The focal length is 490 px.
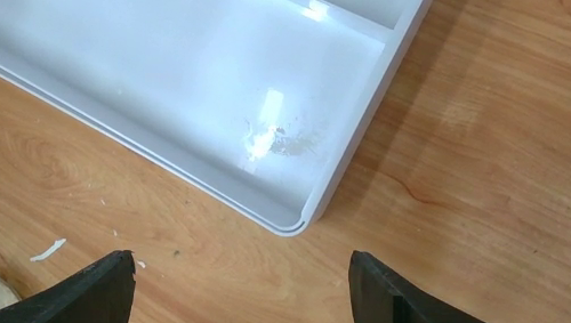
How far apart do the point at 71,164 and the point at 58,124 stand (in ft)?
0.089

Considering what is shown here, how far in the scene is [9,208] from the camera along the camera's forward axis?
0.324 metres

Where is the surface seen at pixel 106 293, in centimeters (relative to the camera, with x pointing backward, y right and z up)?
(-11.8, -4.5, -3.3)

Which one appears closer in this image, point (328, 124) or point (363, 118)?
point (363, 118)

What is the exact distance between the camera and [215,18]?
0.916ft

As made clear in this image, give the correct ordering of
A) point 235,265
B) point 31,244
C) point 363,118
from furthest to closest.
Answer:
point 31,244, point 235,265, point 363,118

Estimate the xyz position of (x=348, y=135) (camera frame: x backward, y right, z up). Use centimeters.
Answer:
(-22.3, 2.8, 1.1)

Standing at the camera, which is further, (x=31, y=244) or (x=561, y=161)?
(x=31, y=244)

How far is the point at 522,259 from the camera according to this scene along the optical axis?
243 millimetres

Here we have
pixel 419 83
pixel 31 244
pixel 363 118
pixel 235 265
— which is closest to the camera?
pixel 363 118

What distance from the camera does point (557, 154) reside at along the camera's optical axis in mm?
238

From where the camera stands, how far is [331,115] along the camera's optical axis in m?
0.263

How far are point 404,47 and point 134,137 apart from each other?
0.471 feet

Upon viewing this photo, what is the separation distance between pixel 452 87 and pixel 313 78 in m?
0.070

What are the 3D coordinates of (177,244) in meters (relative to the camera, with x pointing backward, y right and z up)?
(-0.291, -0.065, -0.050)

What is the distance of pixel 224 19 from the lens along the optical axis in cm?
27.8

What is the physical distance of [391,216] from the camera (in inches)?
10.18

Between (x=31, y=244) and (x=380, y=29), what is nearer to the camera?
(x=380, y=29)

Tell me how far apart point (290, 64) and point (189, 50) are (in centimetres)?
6.1

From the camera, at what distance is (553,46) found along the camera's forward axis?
0.238 meters

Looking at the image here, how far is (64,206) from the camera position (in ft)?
1.024

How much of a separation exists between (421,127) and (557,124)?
0.061 metres

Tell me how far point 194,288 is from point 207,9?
0.531 ft
